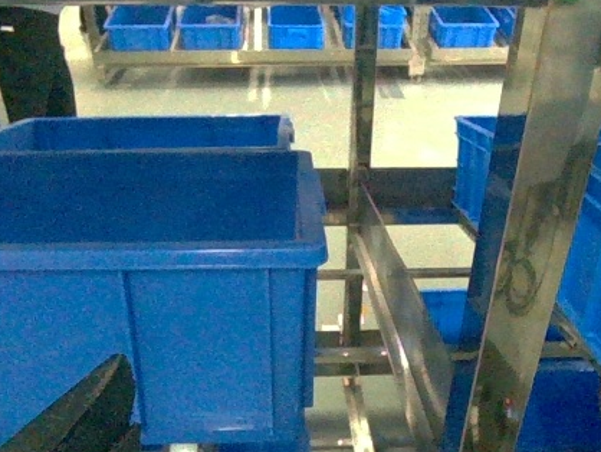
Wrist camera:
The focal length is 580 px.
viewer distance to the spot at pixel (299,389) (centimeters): 45.3
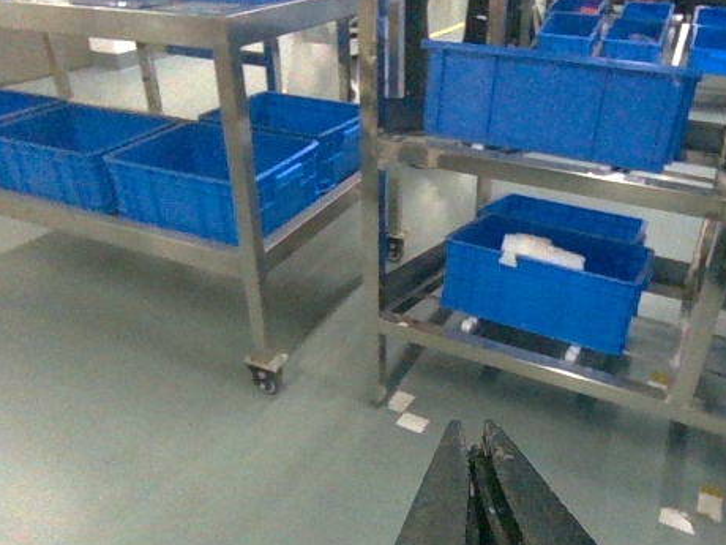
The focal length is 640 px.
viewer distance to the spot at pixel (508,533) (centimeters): 7.6
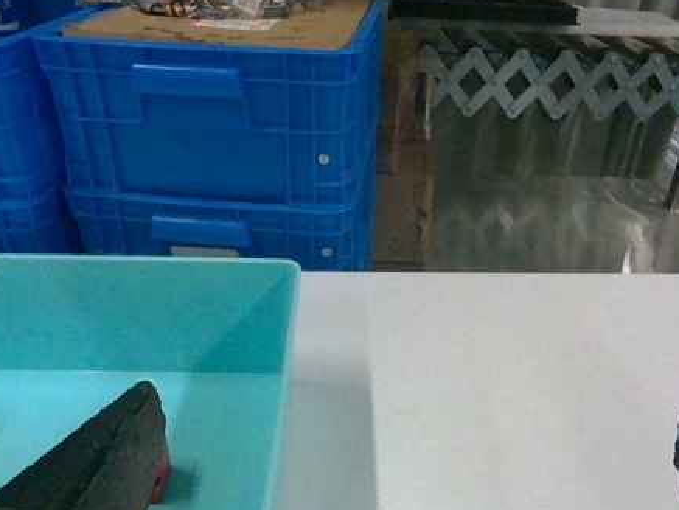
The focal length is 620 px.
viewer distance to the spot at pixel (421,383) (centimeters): 49.4
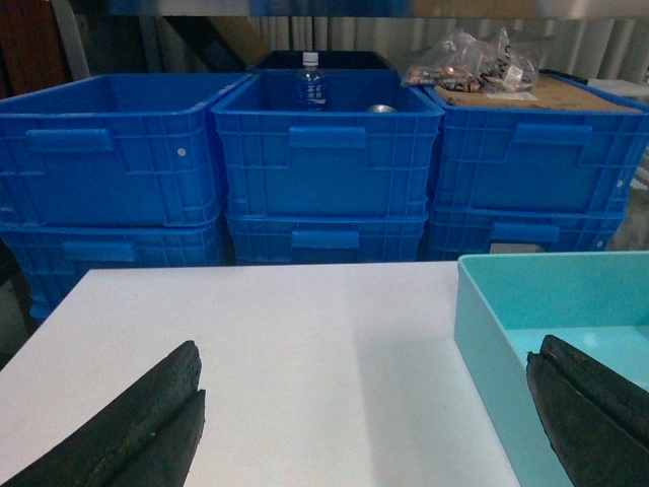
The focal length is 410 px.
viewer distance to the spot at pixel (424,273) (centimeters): 58.7
